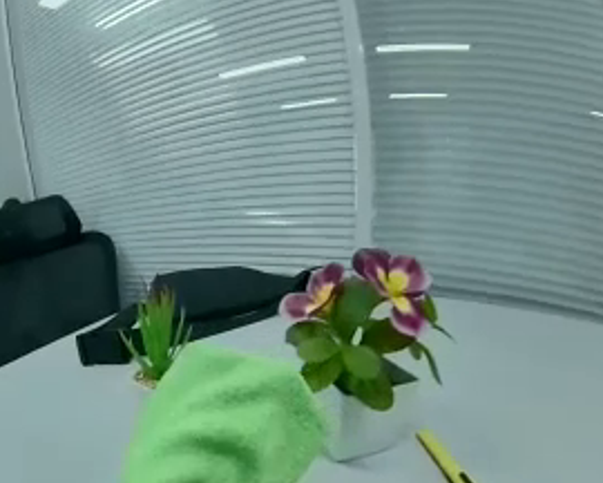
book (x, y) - Not in the image
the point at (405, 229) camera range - 758 mm
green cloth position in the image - (204, 466)
